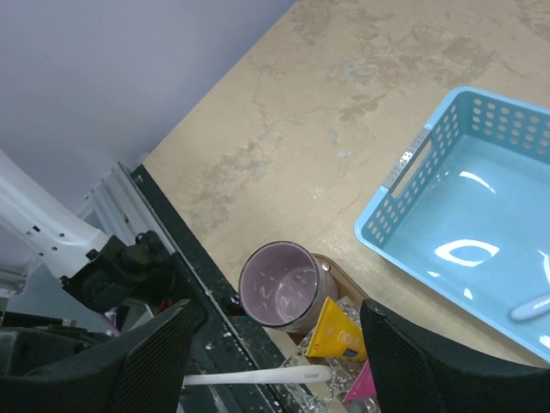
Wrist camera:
(1) Tell me the distance between pixel (76,41) and pixel (215,385). I need it in metres. Number only.
Solution: 0.547
(2) Tell me the distance between pixel (115,371) and pixel (113,166). I need it in metres. Number only.
Solution: 0.745
(3) Tell me the distance between pixel (417,175) and pixel (228,277). I need it in metres. Number only.
Solution: 0.294
